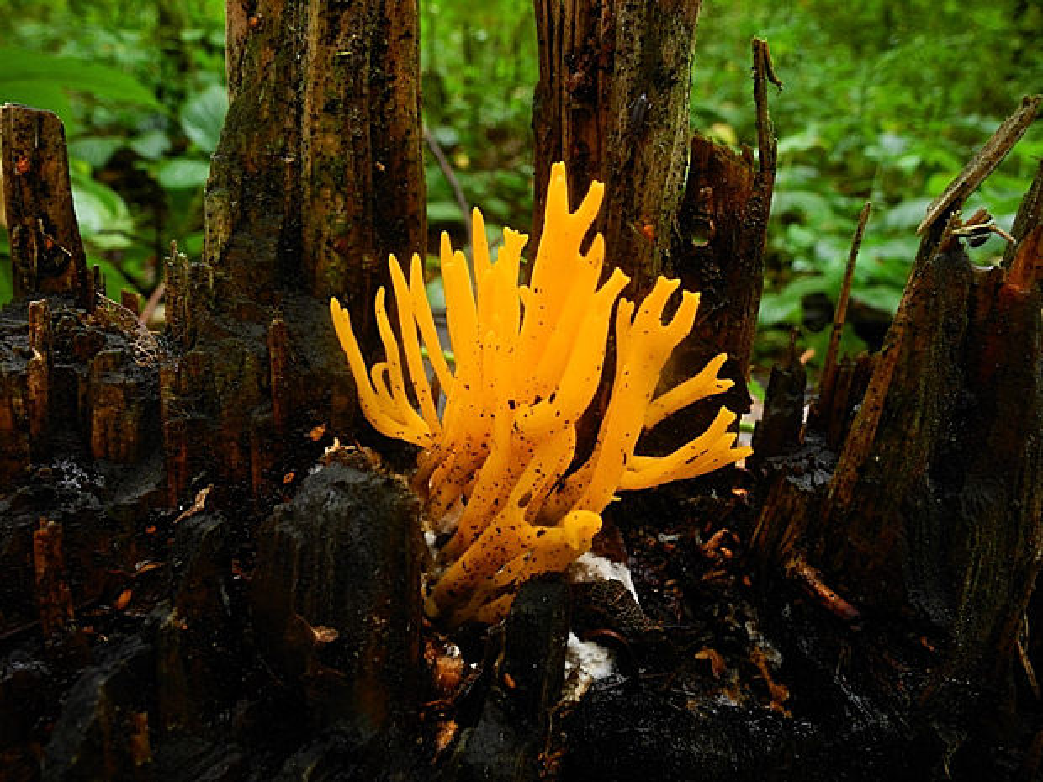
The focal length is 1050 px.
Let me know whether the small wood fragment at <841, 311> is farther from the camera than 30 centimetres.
No

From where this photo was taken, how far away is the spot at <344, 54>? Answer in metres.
About 0.141 metres.

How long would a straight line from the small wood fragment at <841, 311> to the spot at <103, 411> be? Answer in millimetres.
Looks like 102 millimetres.

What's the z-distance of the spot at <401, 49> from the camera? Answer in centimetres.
It's about 14.5 centimetres away.

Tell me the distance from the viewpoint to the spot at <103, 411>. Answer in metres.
Depth: 0.127 metres.

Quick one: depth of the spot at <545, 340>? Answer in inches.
Its depth is about 5.0 inches.

